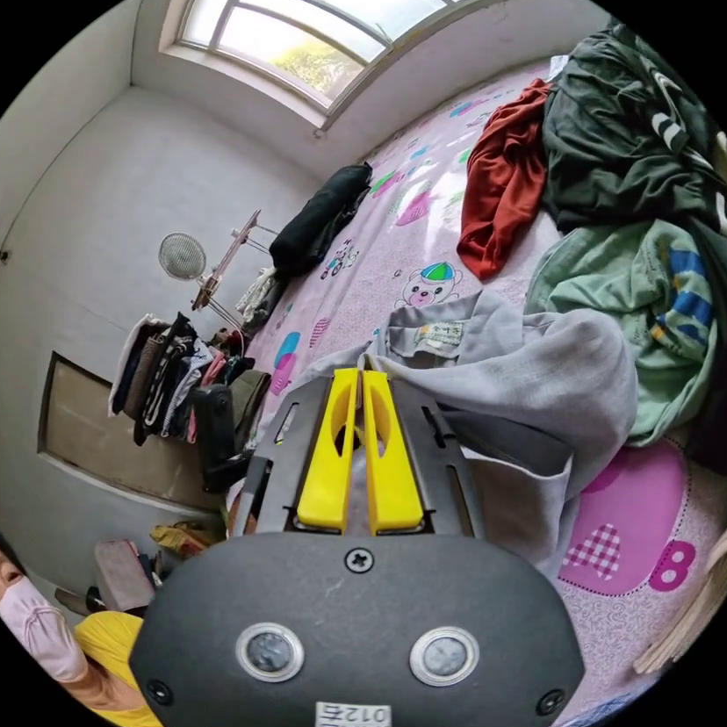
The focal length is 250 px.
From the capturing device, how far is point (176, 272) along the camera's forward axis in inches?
32.62

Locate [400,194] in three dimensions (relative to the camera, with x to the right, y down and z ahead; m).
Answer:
(0.109, -0.483, 0.608)

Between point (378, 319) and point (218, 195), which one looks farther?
point (218, 195)

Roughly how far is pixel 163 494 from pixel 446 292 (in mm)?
2421

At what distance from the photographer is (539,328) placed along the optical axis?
0.607ft

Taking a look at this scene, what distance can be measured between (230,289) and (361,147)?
4.728ft

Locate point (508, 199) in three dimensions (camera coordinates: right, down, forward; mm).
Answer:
(186, -208, 242)

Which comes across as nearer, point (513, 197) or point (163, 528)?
point (513, 197)

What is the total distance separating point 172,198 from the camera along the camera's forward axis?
1.270m

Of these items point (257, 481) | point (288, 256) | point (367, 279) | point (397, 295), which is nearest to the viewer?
point (257, 481)

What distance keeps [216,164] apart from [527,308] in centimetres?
237.4

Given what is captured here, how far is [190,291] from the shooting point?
4.809ft

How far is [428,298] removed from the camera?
1.117 feet

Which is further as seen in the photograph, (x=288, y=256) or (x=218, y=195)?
(x=218, y=195)

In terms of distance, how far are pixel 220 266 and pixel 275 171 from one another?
1302 mm

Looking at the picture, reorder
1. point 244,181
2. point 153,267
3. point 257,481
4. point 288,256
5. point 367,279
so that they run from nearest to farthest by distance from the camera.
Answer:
point 257,481 → point 367,279 → point 288,256 → point 153,267 → point 244,181

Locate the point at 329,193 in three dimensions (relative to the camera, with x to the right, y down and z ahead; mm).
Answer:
(-129, -673, 840)

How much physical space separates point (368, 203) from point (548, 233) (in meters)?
0.739

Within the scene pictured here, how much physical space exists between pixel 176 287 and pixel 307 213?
1.261 meters

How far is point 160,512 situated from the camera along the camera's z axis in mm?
1390

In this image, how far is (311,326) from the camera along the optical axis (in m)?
0.630

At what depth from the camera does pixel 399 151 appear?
0.909 m

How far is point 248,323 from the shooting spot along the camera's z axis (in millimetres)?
1151
